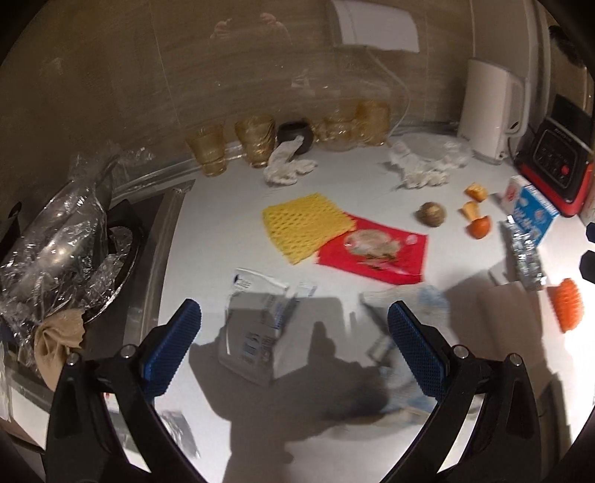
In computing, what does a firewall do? Filters network traffic.
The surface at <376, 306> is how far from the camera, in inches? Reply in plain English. The camera is 7.9 in from the surface at <376, 306>.
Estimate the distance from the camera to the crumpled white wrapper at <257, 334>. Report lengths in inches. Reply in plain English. Approximately 6.4 in.
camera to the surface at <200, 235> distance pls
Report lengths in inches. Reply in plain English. Around 11.8 in.
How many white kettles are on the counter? There is one white kettle on the counter.
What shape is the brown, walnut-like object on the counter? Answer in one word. Round
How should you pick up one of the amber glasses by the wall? Gently, with a light grip.
